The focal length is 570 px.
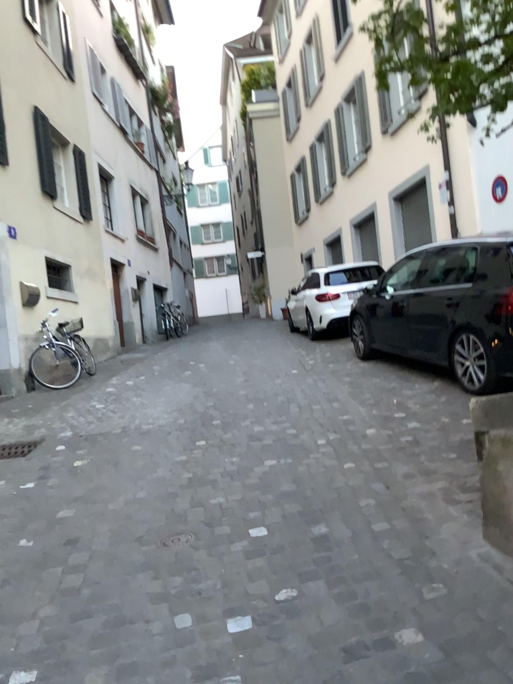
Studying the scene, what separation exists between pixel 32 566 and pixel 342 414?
2.62m

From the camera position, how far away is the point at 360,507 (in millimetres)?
2824

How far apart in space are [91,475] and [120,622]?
5.80 feet

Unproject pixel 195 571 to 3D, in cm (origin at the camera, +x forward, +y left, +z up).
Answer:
(242, 26, -101)

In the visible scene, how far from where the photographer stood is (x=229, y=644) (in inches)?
76.5

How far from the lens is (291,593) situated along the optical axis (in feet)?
7.15

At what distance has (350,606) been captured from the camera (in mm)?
2055

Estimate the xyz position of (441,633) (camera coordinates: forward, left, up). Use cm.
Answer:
(186, -61, -98)

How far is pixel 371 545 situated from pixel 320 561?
0.79 ft

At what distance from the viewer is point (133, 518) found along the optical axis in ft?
10.0

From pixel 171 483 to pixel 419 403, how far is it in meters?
2.10

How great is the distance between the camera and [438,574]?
2.17 meters

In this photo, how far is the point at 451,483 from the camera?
2.95m

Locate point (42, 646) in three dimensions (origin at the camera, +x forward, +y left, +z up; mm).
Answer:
(2066, 774, -1137)

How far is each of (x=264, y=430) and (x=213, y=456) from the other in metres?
0.62

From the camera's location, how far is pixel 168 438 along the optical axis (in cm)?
452

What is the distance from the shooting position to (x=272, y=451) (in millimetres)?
3893
